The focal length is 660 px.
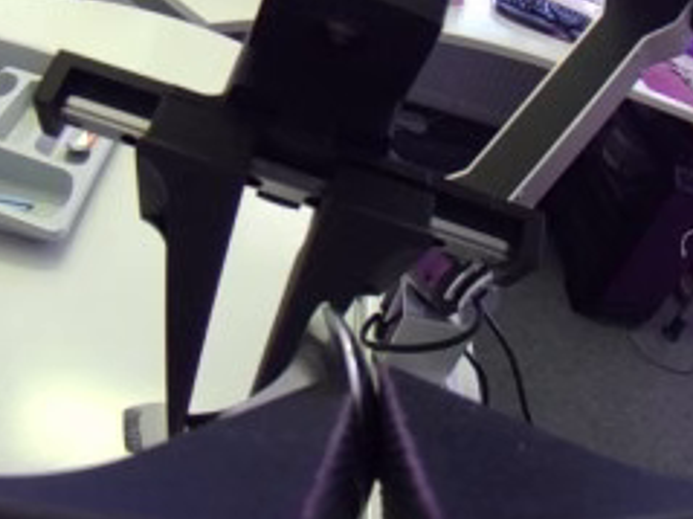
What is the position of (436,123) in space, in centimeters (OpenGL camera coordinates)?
(34.0, 51.5, -243.8)

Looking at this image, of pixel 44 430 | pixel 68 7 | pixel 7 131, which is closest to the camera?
pixel 44 430

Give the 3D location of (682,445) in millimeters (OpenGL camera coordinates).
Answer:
(908, -522, -1580)

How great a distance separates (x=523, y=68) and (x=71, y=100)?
2435mm

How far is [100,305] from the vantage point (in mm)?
516

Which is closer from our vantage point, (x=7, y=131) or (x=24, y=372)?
(x=24, y=372)

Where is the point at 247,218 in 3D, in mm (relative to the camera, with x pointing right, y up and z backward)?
(-98, 40, -650)

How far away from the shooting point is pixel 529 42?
1392 millimetres

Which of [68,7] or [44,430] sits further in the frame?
[68,7]

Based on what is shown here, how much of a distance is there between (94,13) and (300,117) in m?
0.872

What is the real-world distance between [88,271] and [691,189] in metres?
1.514

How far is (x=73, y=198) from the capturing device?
1.810 ft

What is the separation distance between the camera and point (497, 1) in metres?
1.522

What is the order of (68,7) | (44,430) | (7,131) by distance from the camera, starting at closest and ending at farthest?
(44,430) < (7,131) < (68,7)

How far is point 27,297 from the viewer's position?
49.6 cm

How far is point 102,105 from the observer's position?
18.5 centimetres

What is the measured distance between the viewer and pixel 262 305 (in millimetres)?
573

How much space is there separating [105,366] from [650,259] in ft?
5.292

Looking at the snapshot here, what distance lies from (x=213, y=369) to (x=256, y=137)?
0.357 meters

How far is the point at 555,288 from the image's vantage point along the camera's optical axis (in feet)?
6.353

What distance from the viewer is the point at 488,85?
8.029ft
